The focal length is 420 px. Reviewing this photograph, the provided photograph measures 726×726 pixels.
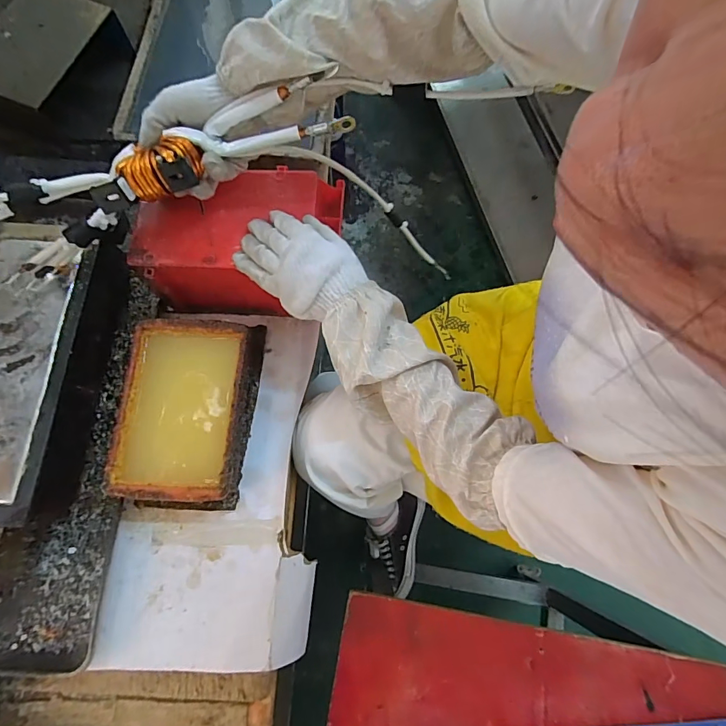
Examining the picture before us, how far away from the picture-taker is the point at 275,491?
19.54 inches

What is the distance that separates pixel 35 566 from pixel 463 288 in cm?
134.8

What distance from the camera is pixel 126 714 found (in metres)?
0.455

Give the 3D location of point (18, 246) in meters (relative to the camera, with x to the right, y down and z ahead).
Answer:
(-0.412, -0.139, 0.495)

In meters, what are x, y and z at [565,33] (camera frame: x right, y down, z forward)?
(0.133, -0.216, 0.272)

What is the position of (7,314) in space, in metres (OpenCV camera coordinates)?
(-0.404, -0.056, 0.471)

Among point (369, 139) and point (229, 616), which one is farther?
point (369, 139)

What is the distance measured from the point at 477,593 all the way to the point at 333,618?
395 mm

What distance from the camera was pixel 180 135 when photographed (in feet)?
1.339

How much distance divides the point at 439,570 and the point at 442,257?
1.028 m

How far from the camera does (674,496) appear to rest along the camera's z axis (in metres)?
0.205

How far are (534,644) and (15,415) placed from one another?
669mm

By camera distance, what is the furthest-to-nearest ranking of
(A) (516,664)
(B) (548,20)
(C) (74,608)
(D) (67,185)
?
1. (A) (516,664)
2. (C) (74,608)
3. (D) (67,185)
4. (B) (548,20)

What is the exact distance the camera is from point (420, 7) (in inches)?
12.95

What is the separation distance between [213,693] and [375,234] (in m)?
1.359

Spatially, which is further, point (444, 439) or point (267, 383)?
point (267, 383)

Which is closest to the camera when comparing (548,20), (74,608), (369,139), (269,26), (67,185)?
(548,20)

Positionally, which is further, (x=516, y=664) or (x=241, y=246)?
(x=516, y=664)

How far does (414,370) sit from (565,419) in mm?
143

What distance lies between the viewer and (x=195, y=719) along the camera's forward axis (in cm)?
45.7

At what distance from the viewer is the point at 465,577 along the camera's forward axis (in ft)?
3.134

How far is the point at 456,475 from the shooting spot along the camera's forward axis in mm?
342

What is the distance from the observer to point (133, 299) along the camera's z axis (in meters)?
0.565
